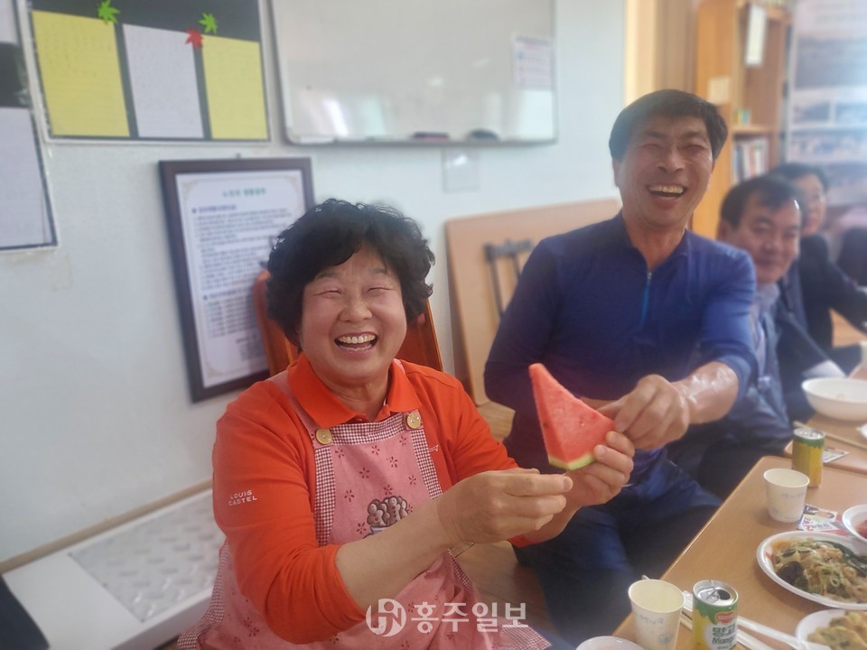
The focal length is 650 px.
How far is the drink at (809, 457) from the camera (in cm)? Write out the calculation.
Opposite edges: (812, 428), (809, 486)
True size ≈ 11.3 cm
Size in the image = √((812 - 809)² + (486 - 428)²) = 58 px
Depth = focal length · true size / size in the image = 650 · 11.3 / 58 = 126.6 cm
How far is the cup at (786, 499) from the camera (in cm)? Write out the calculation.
Opposite edges: (786, 468), (786, 523)
True size ≈ 9.9 cm
Size in the image = 523 - 468 = 55 px
Depth = focal length · true size / size in the image = 650 · 9.9 / 55 = 117.0 cm
